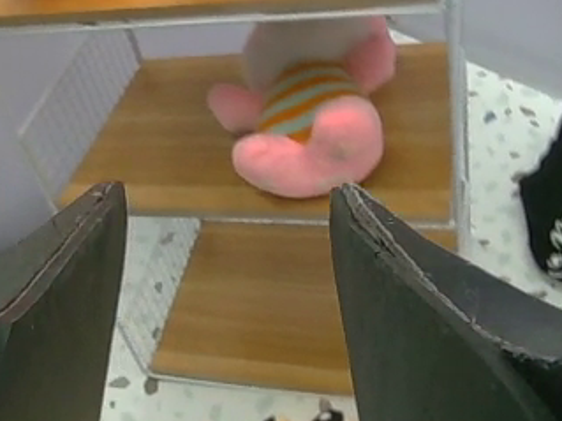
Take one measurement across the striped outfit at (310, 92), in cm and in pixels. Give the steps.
Real size: about 6.8 cm
Edges: (264, 131), (343, 66)
Size in pixels = sqrt((343 - 264)^2 + (131 - 66)^2) = 102 px
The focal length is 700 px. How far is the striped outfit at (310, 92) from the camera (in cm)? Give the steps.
Depth = focal length * real size / size in pixels = 700 * 6.8 / 102 = 46.7 cm
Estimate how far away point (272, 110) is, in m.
0.460
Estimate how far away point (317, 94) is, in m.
0.442
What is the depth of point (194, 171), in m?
0.520
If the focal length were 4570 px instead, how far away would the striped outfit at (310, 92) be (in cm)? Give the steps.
Depth = focal length * real size / size in pixels = 4570 * 6.8 / 102 = 304.7 cm
